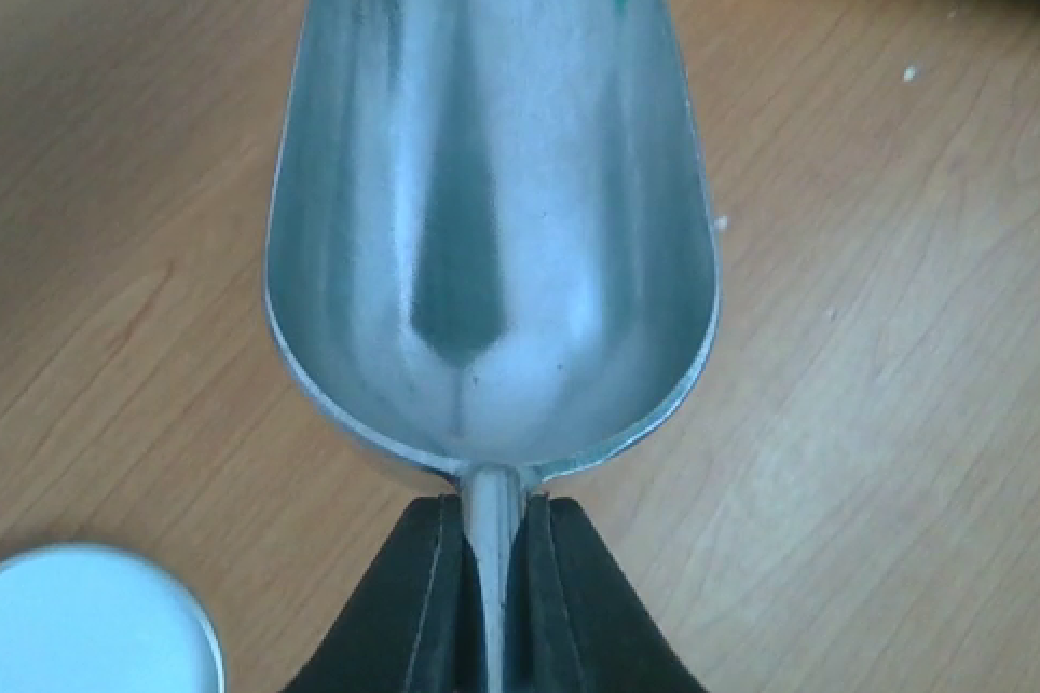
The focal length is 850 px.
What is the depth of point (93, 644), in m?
0.240
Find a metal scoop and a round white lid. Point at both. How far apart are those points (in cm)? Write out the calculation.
Metal scoop: pixel (490, 283), depth: about 11.6 cm
Round white lid: pixel (74, 653), depth: about 24.0 cm
Difference in the image plane: about 16.3 cm
Depth difference = 24.0 - 11.6 = 12.4 cm
Total distance = sqrt(difference in the image plane^2 + depth difference^2) = sqrt(16.3^2 + 12.4^2) = 20.5 cm
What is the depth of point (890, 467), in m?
0.287
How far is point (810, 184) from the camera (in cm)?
29.7
